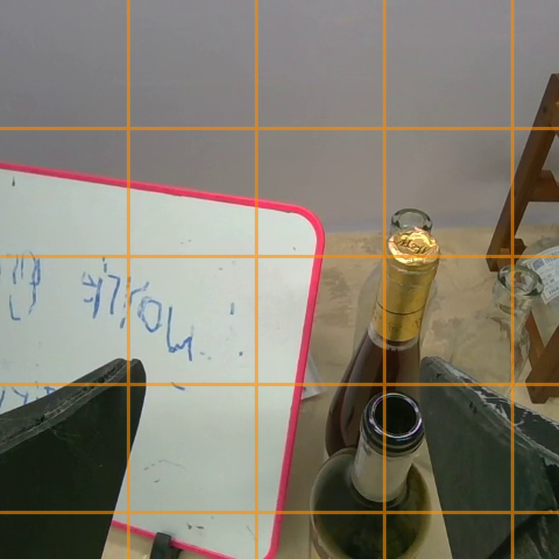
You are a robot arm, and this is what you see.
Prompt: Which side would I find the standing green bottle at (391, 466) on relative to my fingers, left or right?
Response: Right

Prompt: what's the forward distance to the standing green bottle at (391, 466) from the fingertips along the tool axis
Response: 0.5 inches

